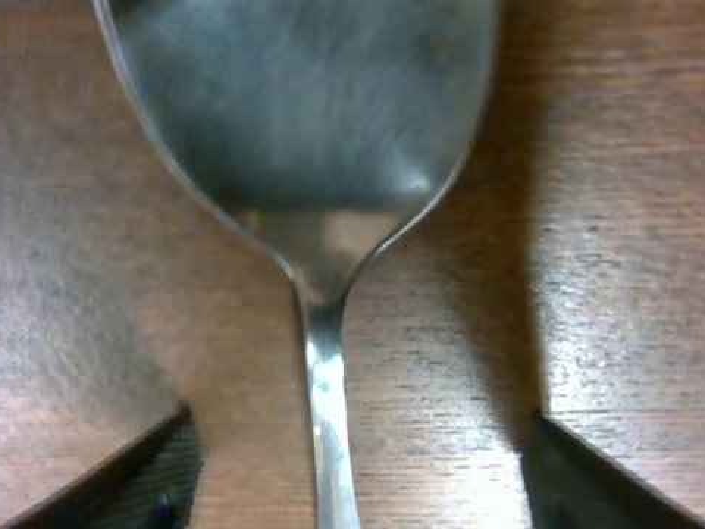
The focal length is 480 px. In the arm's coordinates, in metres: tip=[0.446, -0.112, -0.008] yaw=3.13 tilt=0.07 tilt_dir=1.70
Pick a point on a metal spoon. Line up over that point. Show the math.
Metal spoon: at (309, 97)
Going straight down, the gripper lands at: (354, 435)
Offset right in the picture ≈ -0.007 m
Offset up in the picture ≈ 0.066 m
Picture right, in the arm's axes = (cos(yaw), sin(yaw)) = (cos(3.13), sin(3.13)) = (-1.000, 0.012)
Picture up, in the arm's axes = (-sin(yaw), cos(yaw)) = (-0.012, -1.000)
Move = offset right × picture right + offset up × picture up = -0.007 × (-1.000, 0.012) + 0.066 × (-0.012, -1.000) = (0.006, -0.066) m
Goal = tip + move = (0.446, -0.112) + (0.006, -0.066) = (0.452, -0.178) m
Distance to move = √(0.006² + (-0.066)²) = 0.066 m
Lined up already (within 0.02 m)? 0.066 ≥ 0.02, so no
